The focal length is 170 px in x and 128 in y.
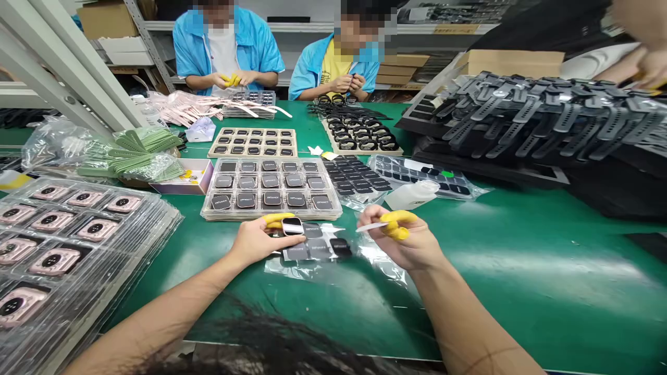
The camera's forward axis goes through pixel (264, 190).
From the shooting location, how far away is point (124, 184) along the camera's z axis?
46.8 cm

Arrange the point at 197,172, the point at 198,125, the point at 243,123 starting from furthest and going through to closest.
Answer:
the point at 243,123
the point at 198,125
the point at 197,172

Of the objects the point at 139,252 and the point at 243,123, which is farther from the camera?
the point at 243,123

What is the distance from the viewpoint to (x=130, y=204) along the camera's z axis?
0.275 m

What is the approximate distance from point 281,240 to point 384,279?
0.745 ft

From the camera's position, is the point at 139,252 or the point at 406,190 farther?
the point at 406,190

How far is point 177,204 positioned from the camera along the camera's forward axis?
415 millimetres

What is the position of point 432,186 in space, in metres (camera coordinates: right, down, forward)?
(0.352, -0.010, 0.347)

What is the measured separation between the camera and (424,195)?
356mm

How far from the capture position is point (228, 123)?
0.737 m

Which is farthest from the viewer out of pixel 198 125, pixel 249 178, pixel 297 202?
pixel 198 125

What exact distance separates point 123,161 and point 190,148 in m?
0.256

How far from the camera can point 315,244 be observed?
0.307 m

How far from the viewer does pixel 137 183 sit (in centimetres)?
46.3

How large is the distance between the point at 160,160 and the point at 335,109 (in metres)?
0.815

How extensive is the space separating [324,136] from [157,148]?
576 mm

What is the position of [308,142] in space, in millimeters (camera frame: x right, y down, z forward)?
(164, -237, 617)

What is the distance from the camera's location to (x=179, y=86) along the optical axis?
1749 mm

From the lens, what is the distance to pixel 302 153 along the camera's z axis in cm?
57.2

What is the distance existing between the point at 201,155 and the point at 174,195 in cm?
22.6

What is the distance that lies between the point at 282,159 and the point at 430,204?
43.2 centimetres

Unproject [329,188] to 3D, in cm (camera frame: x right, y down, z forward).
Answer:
(15.5, -0.7, 39.6)

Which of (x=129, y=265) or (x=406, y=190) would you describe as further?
(x=406, y=190)
